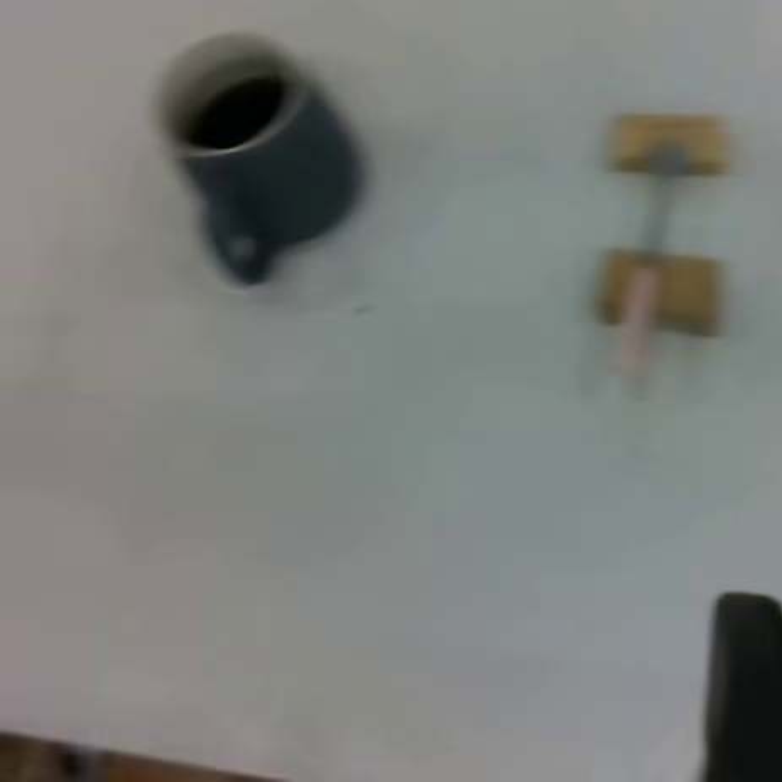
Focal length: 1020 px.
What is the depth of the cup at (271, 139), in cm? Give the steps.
Physical span ~ 8.1 cm
Opposite edges: (194, 183), (331, 106)
Apparent span = sqrt((331 - 194)**2 + (183 - 106)**2) = 157 px
Distance = focal length * physical span / apparent span = 1020 * 8.1 / 157 = 52.6 cm
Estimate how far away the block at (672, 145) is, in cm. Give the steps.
Physical span ~ 6.6 cm
Opposite edges: (612, 145), (730, 145)
Apparent span = 730 - 612 = 118 px
Distance = focal length * physical span / apparent span = 1020 * 6.6 / 118 = 57.1 cm
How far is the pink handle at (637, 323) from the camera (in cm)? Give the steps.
Physical span ~ 5.5 cm
Opposite edges: (632, 373), (645, 265)
Apparent span = sqrt((645 - 632)**2 + (373 - 265)**2) = 109 px
Distance = focal length * physical span / apparent span = 1020 * 5.5 / 109 = 51.5 cm
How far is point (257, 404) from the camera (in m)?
0.55
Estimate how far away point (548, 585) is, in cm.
49.0
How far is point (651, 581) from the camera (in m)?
0.48
